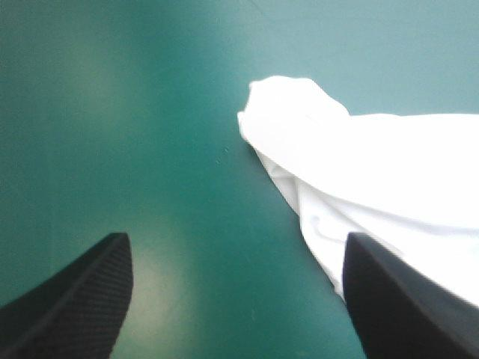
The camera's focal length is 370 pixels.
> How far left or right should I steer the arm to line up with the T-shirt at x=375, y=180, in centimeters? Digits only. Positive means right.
11.6
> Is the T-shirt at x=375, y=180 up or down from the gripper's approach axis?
down
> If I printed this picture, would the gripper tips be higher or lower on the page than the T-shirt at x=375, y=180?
lower
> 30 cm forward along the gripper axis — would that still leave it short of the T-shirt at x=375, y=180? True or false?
false
